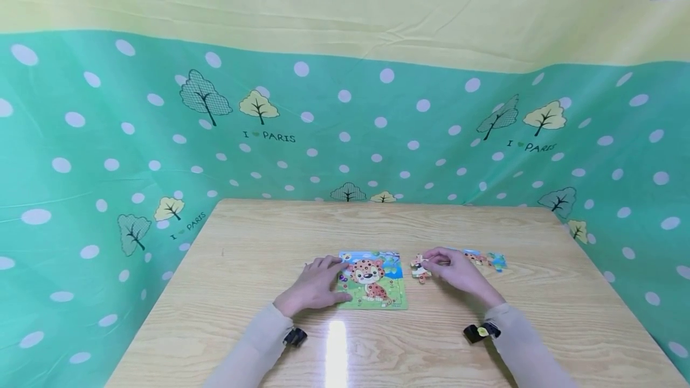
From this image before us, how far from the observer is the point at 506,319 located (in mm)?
415

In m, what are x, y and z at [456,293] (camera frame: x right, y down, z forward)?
(0.233, 0.238, 0.544)

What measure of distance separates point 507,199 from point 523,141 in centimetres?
22.5

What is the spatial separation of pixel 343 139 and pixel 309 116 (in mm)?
96

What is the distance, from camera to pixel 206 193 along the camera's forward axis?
0.720 meters

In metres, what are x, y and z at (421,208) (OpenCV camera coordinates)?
(0.216, 0.048, 0.746)

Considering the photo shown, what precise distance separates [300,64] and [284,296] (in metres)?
0.464

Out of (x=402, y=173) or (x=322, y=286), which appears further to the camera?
(x=402, y=173)

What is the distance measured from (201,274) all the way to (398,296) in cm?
45.3

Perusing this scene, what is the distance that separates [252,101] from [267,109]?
3.1 centimetres

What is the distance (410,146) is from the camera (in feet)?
1.880

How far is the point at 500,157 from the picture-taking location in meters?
0.628

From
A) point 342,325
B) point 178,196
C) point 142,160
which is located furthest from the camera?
point 178,196

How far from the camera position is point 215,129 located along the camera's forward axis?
0.572m

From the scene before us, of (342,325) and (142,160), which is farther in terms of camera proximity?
(142,160)

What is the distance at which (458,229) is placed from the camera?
0.688m

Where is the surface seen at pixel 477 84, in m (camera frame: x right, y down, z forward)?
(0.236, -0.224, 0.462)

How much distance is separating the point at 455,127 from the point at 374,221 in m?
0.339

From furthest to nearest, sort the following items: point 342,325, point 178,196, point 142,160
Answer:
point 178,196
point 142,160
point 342,325

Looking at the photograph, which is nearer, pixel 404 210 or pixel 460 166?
pixel 460 166

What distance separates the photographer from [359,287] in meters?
0.555

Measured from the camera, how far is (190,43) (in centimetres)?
41.4

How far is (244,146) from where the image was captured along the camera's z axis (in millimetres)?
591
